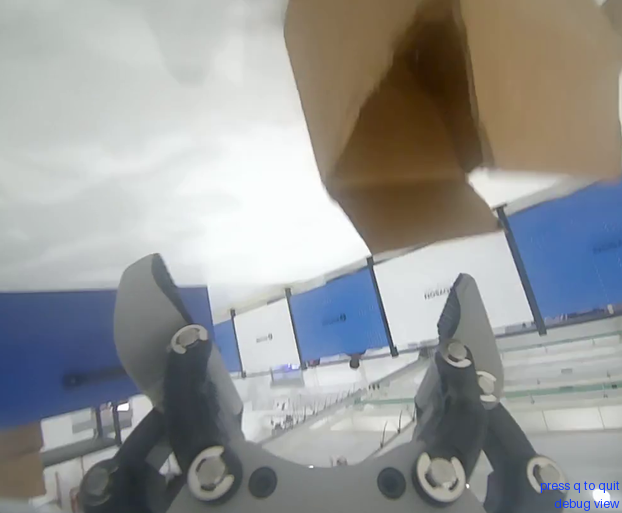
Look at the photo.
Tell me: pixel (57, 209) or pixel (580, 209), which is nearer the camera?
pixel (57, 209)

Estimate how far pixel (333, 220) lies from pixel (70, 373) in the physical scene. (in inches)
19

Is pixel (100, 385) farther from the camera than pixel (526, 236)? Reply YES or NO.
NO

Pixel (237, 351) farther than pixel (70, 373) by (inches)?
179

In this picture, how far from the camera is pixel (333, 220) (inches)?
16

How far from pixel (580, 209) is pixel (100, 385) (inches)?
127

